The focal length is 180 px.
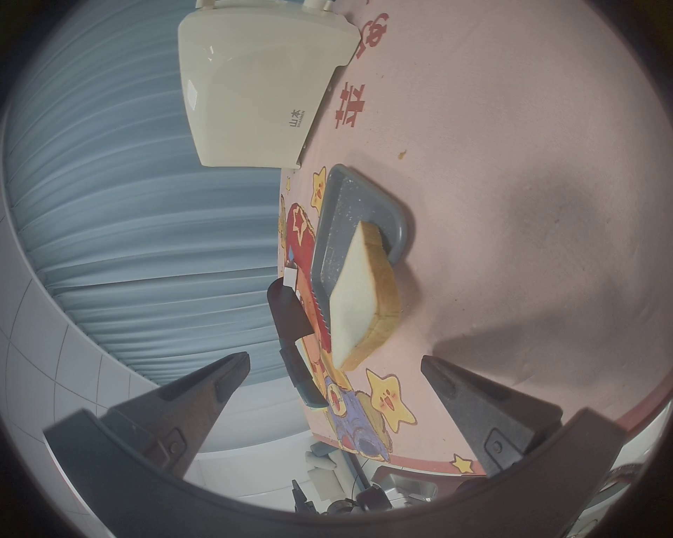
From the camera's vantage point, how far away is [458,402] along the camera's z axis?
60 mm

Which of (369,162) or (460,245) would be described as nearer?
(460,245)

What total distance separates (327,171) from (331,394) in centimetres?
33.9

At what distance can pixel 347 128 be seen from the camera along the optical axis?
135mm

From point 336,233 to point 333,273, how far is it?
4.5 cm

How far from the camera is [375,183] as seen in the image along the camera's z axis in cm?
11.7

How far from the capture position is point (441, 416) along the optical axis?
8.3 centimetres

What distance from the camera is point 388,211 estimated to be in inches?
4.04

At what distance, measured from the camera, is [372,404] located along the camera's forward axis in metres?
0.16

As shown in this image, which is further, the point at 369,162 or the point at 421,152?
the point at 369,162

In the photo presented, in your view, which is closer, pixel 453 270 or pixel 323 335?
pixel 453 270

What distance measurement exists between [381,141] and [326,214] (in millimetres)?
86

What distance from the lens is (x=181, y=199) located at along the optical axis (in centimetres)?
69.5

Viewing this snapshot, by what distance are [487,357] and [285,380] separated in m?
3.88

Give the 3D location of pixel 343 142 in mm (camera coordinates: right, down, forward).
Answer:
(6, -115, 145)

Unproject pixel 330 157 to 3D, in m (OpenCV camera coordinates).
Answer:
(-0.006, -0.116, 0.172)

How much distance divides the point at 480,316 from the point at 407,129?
104 millimetres

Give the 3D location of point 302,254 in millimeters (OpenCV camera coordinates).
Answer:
(-59, -25, 312)

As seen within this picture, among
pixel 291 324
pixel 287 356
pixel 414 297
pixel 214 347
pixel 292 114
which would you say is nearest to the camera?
pixel 414 297

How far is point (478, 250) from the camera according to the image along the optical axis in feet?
0.21

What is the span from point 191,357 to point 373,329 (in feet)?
8.11

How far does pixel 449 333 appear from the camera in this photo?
0.265 feet

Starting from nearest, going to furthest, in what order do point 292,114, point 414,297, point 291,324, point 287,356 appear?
point 414,297 < point 292,114 < point 287,356 < point 291,324
